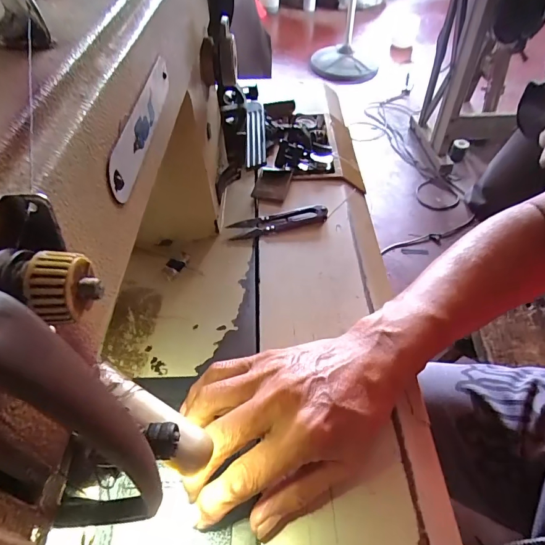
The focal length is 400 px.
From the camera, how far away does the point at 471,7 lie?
1286 mm

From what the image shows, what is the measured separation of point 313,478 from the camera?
0.224 meters

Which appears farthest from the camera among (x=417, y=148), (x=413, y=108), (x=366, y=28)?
(x=366, y=28)

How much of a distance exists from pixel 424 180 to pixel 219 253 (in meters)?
1.520

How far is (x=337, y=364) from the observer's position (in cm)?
24.3

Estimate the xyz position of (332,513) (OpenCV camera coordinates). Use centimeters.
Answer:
(3.5, 14.1, 23.2)

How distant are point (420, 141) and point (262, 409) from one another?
6.150 feet

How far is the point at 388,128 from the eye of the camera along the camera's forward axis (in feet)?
6.387

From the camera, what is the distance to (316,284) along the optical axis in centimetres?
35.2

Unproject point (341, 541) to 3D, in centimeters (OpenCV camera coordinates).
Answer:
(3.9, 15.2, 22.4)

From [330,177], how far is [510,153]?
3.408ft

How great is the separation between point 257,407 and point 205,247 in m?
0.196

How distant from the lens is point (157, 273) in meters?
0.358

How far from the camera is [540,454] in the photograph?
0.392 m

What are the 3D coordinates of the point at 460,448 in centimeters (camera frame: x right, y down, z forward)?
(19.6, 18.4, 41.4)

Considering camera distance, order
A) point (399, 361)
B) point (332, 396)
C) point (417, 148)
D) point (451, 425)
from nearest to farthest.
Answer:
point (332, 396) < point (399, 361) < point (451, 425) < point (417, 148)

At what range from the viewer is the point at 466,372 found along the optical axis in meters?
0.461

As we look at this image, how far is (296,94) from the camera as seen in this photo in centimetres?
222.8

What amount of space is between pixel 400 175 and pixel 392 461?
1.628 m

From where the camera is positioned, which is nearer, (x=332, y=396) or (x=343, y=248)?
(x=332, y=396)

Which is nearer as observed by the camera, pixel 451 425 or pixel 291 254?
pixel 291 254

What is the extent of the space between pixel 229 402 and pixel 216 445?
0.026 meters

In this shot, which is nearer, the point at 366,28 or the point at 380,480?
the point at 380,480
